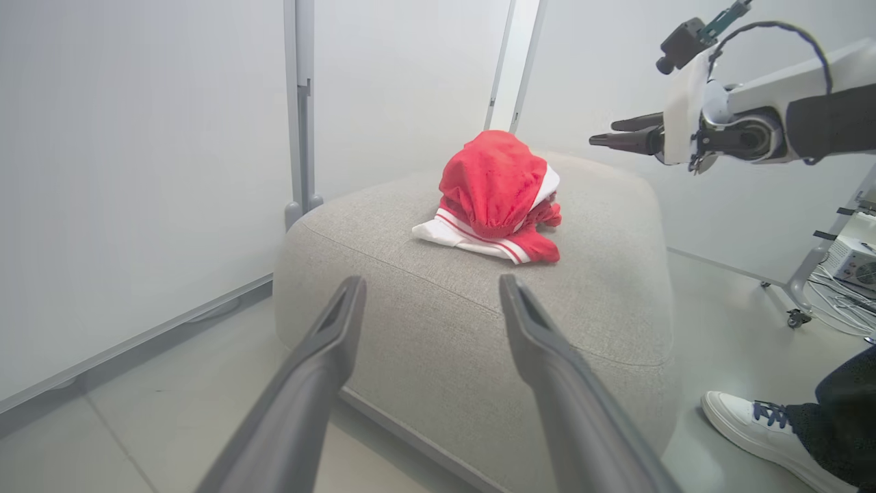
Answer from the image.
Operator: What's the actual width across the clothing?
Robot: 173 mm
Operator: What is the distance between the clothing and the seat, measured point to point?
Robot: 193 mm
